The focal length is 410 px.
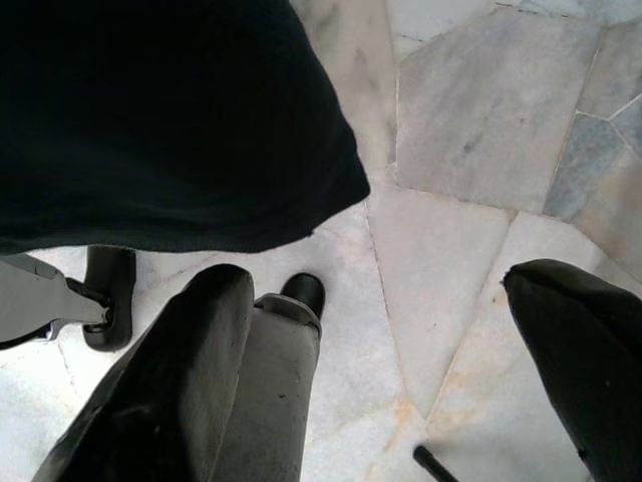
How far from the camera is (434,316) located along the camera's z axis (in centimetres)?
62.6

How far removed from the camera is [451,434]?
0.641 metres

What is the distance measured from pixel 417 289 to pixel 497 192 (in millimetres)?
192

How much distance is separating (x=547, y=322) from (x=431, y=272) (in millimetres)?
554

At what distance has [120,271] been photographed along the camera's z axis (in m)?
0.591

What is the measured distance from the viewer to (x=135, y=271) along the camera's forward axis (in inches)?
24.14

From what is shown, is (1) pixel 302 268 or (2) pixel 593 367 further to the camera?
(1) pixel 302 268

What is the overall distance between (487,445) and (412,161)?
1.535ft

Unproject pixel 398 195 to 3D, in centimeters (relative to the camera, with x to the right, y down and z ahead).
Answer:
(11.9, -5.9, 61.4)

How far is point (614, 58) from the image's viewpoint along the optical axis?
613mm

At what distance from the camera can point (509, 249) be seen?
62.5cm

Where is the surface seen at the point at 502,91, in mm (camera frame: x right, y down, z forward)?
(275, -215, 609)

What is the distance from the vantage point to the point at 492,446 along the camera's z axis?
2.112 ft

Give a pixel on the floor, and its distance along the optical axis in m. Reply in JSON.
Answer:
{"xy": [471, 132], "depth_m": 0.611}

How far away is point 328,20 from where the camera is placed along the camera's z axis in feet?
1.955

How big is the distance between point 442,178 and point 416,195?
47 mm

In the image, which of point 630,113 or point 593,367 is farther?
point 630,113
